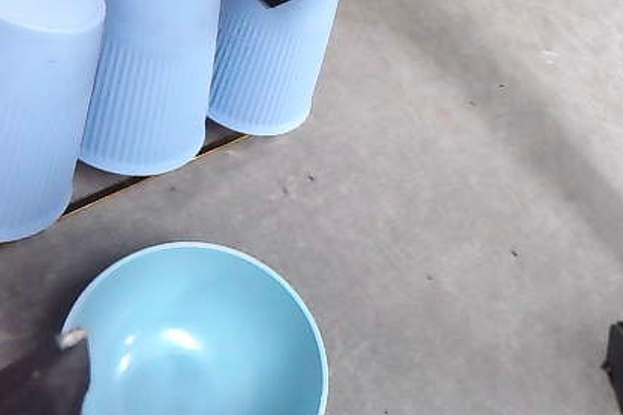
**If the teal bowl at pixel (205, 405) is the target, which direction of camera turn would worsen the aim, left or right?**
right

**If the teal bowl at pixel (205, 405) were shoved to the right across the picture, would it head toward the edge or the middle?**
the middle

